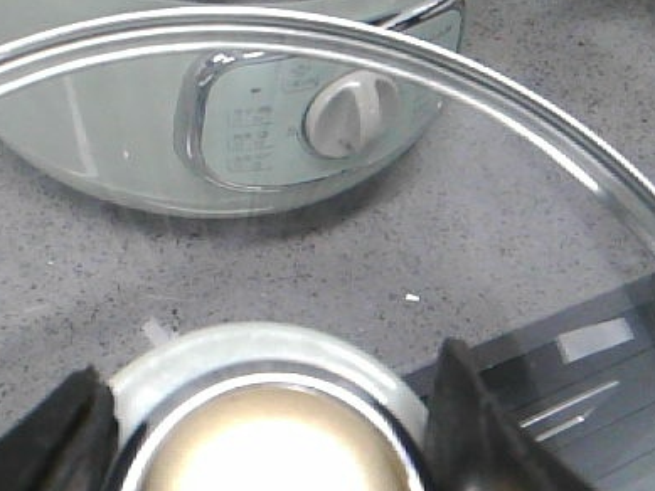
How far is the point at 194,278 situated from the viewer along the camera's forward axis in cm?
36.2

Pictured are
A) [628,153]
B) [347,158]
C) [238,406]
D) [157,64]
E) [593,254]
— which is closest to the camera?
[238,406]

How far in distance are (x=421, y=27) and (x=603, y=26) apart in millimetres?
241

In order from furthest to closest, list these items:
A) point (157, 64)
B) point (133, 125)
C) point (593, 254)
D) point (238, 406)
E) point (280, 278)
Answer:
point (593, 254), point (280, 278), point (133, 125), point (157, 64), point (238, 406)

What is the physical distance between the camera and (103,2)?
0.269m

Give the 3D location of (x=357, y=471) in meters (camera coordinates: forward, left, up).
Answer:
(0.108, -0.004, -0.030)

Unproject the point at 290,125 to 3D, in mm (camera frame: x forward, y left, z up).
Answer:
(307, 14, 45)

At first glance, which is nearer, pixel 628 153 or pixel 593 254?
pixel 593 254

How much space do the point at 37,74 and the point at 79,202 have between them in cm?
20.6

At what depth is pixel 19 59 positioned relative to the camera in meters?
0.175

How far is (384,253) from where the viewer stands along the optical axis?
385 mm

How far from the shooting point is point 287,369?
0.115 meters

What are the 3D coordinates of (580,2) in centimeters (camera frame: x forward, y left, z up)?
(51.7, -15.4, 14.9)

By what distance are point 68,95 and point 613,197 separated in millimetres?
203

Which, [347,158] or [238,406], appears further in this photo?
[347,158]

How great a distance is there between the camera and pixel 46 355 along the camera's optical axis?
0.330 meters

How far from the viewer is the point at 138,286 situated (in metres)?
0.355

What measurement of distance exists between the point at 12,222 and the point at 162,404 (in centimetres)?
28.3

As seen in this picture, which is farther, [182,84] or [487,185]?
[487,185]

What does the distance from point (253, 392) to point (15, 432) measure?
31mm

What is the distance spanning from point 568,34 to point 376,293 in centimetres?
22.7

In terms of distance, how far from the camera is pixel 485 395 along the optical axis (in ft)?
0.361

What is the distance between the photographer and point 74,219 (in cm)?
37.2
